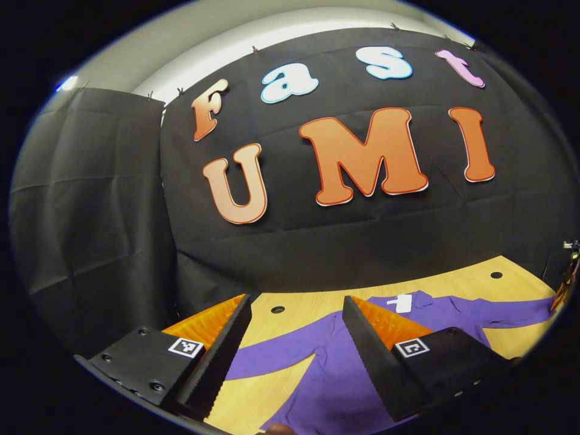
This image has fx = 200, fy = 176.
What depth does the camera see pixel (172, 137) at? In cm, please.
91.3 cm

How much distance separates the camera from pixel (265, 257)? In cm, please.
82.3 cm

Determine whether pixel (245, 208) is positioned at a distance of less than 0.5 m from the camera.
No

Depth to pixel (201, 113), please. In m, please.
0.821 m

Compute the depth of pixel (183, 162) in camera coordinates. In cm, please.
89.8 cm

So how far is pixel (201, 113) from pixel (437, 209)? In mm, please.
1189 mm

